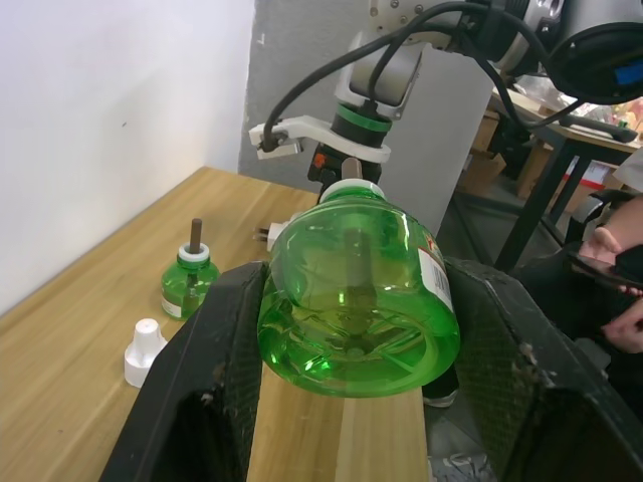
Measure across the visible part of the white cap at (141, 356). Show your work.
Real span ≈ 4.0 cm
Endpoints: (131, 383), (156, 321)
Span in pixels = √((156 - 131)² + (383 - 321)²) = 67 px
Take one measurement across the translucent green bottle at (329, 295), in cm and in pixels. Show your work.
Real span ≈ 4.0 cm
Endpoints: (261, 311), (444, 270)
Span in pixels = √((444 - 261)² + (311 - 270)²) = 188 px
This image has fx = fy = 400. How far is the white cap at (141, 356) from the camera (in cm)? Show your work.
Depth = focal length × real span / span in pixels = 400 × 4.0 / 67 = 23.9 cm
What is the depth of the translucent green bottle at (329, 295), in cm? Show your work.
Depth = focal length × real span / span in pixels = 400 × 4.0 / 188 = 8.5 cm
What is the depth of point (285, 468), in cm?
21.0
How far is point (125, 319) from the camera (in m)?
0.273
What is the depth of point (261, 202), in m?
0.471
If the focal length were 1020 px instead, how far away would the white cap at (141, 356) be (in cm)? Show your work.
Depth = focal length × real span / span in pixels = 1020 × 4.0 / 67 = 60.9 cm
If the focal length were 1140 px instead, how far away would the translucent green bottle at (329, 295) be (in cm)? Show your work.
Depth = focal length × real span / span in pixels = 1140 × 4.0 / 188 = 24.3 cm
